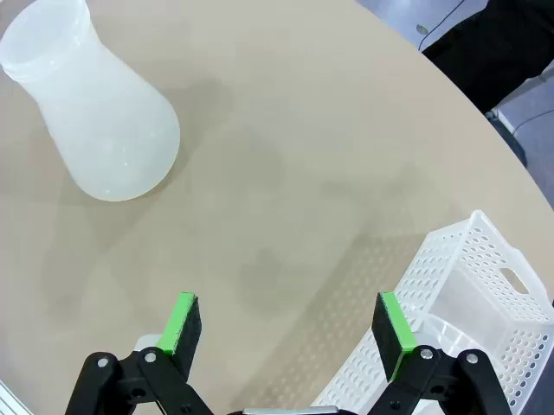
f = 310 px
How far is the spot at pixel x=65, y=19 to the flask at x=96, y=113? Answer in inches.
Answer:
2.4
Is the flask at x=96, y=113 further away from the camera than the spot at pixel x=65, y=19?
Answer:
Yes
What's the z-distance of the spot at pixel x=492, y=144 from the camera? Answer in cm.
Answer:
32.8
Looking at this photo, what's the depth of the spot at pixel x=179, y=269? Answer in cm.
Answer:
24.6
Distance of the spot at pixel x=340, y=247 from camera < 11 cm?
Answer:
No
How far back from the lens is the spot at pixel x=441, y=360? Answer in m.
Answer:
0.086
